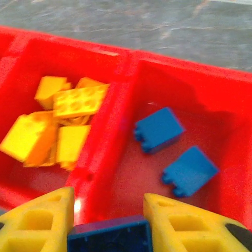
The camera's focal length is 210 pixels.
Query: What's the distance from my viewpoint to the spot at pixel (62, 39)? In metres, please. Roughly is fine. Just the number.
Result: 0.21
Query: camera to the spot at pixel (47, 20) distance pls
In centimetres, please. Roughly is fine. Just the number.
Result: 33
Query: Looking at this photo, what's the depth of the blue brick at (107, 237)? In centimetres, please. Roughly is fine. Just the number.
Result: 7
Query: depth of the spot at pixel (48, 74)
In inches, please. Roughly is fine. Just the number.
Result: 10
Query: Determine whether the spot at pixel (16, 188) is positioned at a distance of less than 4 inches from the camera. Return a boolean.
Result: False
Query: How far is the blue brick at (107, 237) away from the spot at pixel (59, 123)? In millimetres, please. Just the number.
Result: 178
